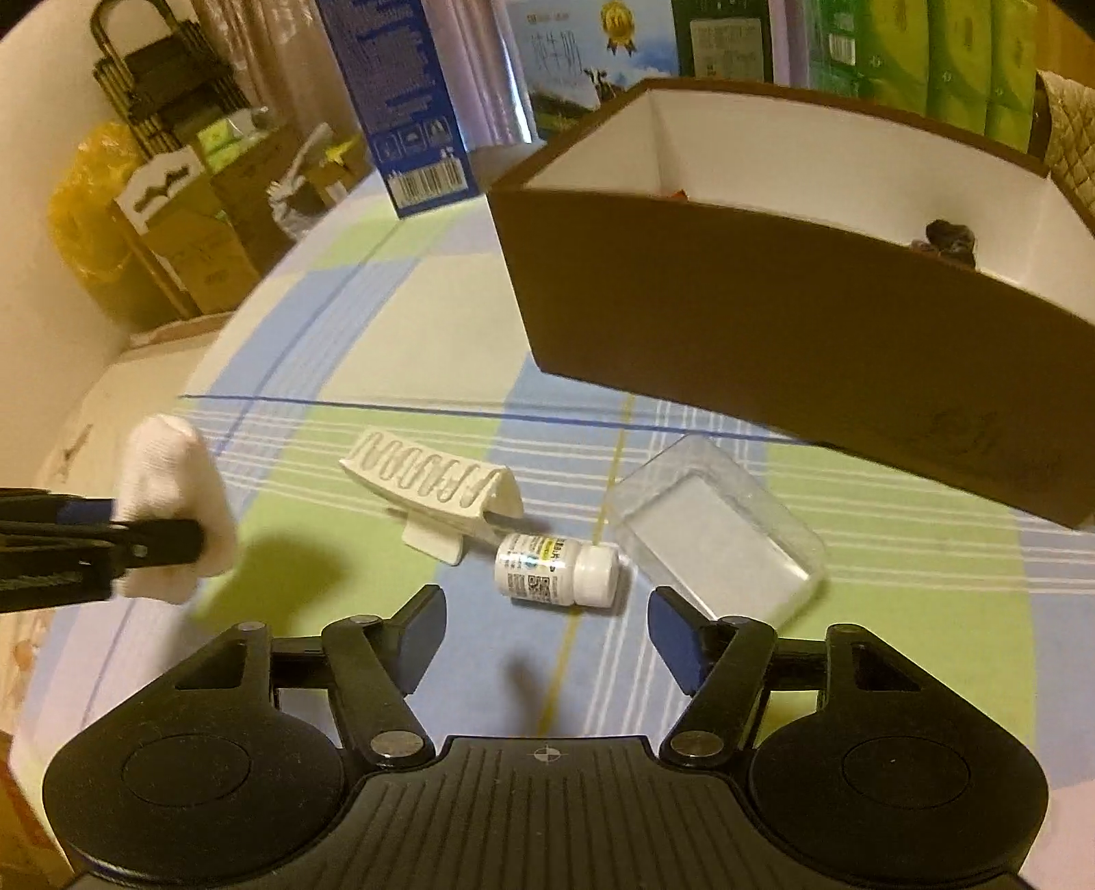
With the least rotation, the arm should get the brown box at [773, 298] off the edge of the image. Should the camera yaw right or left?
left
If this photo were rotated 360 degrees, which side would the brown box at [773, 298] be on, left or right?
right
